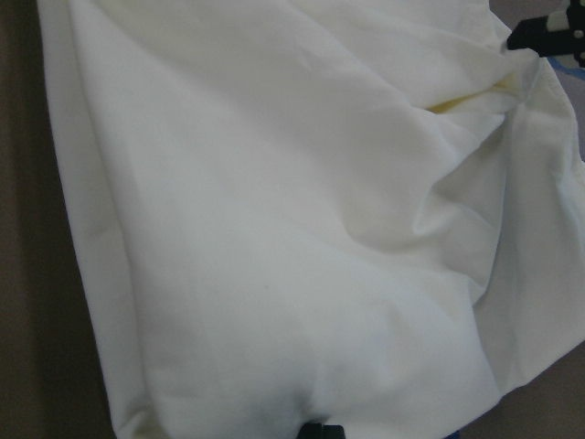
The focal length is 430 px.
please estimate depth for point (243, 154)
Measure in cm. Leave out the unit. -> 18
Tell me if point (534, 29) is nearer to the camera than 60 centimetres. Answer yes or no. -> yes
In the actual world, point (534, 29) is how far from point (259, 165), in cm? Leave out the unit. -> 20
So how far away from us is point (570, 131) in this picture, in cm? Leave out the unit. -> 27
